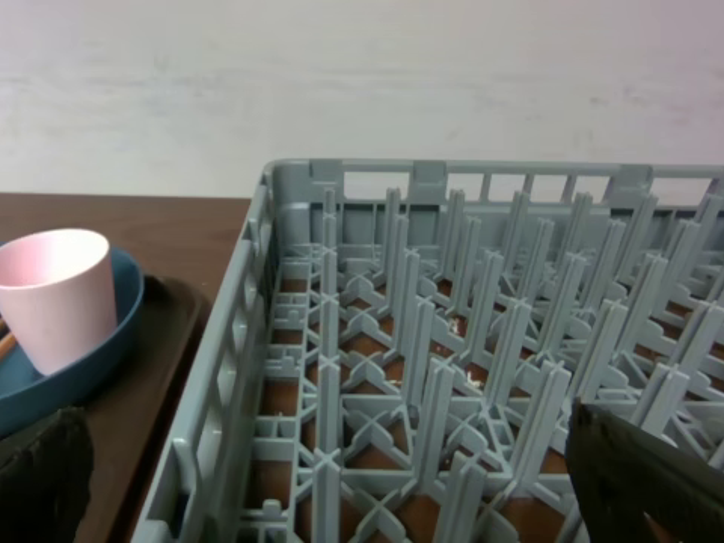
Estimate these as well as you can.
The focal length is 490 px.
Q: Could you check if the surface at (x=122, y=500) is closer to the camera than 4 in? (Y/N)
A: N
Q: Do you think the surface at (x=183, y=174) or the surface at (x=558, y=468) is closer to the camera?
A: The surface at (x=558, y=468)
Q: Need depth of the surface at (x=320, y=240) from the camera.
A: 18.4 in
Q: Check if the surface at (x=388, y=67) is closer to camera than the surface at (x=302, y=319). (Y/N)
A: N
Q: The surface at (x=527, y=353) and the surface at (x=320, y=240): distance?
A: 8.2 in
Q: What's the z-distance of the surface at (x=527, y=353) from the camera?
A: 14.7 in
